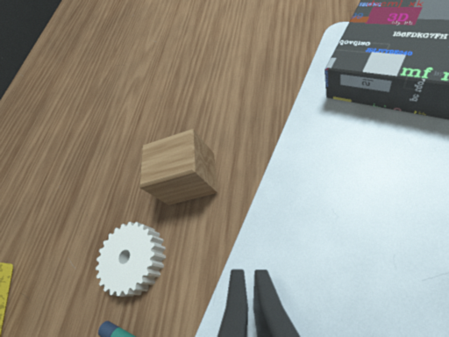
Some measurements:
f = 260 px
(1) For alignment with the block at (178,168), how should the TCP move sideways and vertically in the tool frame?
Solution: left by 3.3cm, then up by 4.3cm
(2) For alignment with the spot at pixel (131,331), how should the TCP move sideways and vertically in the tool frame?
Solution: left by 5.8cm, then down by 4.1cm
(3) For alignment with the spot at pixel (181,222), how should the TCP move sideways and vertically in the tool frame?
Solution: left by 3.5cm, then up by 0.7cm
